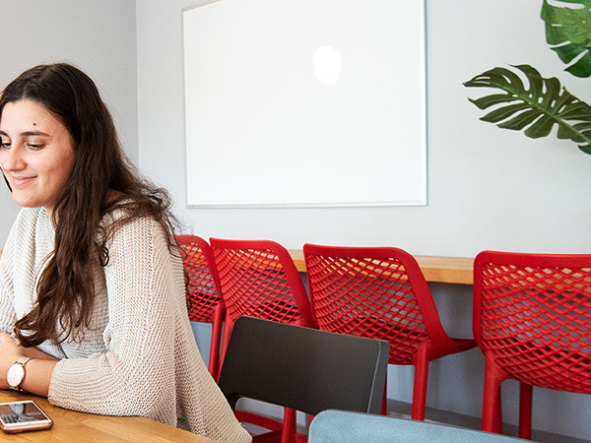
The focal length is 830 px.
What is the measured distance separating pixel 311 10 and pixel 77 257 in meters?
2.94

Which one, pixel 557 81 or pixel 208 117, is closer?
pixel 557 81

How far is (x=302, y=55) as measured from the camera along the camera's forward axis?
4.01 meters

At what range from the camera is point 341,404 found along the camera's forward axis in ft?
4.87

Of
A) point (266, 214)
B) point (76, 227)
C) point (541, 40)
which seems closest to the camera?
point (76, 227)

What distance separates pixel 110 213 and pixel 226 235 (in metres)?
3.14

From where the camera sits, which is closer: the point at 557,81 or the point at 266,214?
the point at 557,81

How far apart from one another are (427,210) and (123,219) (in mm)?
2514

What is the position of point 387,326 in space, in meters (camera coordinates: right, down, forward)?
(0.29, 0.34, 2.79)

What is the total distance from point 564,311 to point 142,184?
145 centimetres

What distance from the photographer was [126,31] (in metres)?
4.76

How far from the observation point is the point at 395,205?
3.72 metres

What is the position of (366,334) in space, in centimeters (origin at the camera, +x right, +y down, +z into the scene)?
(23, 37, 279)

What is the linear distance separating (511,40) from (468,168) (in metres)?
0.52

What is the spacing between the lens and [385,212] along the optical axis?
3770 millimetres

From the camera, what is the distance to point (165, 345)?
4.02 ft

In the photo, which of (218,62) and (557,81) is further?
(218,62)

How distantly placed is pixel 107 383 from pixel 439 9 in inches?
110

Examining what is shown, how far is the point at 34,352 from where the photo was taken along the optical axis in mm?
1331

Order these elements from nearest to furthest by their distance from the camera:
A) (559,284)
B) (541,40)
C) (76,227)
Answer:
(76,227) → (559,284) → (541,40)

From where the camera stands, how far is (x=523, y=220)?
343 cm

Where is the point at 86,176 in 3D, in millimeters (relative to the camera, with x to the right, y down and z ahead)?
(-337, -73, 1306)

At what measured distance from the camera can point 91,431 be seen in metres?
1.04
